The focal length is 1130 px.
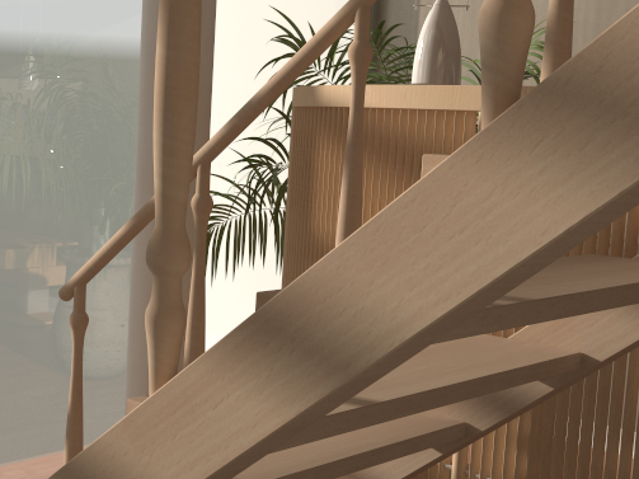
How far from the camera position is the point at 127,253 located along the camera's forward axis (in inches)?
207

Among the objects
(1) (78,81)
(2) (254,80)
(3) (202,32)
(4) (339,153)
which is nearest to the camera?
(4) (339,153)

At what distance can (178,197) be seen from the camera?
130cm

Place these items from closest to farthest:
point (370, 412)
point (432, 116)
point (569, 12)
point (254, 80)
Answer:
point (370, 412), point (569, 12), point (432, 116), point (254, 80)

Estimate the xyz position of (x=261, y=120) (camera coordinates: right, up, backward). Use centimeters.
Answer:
(-31, 63, -591)

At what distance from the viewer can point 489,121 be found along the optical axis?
1.04m

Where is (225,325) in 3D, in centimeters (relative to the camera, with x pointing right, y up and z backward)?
(-49, -45, -587)

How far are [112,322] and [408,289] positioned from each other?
14.1 feet

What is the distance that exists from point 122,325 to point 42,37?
142 cm

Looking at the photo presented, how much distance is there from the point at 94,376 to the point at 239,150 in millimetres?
1413

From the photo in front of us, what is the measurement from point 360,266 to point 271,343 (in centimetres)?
14

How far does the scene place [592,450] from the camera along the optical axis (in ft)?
7.09

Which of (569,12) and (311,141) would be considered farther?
(311,141)

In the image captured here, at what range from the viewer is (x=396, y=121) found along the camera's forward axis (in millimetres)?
2450

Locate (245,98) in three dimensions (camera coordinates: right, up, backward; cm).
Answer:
(-38, 73, -580)

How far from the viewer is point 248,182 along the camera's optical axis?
4407mm

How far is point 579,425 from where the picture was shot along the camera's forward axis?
2.19 meters

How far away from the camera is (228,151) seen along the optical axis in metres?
5.74

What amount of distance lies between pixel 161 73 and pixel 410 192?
1.21ft

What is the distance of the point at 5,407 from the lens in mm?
4792

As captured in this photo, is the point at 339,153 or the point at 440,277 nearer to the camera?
the point at 440,277

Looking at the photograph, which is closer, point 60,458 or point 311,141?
point 311,141

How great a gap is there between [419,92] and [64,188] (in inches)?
113
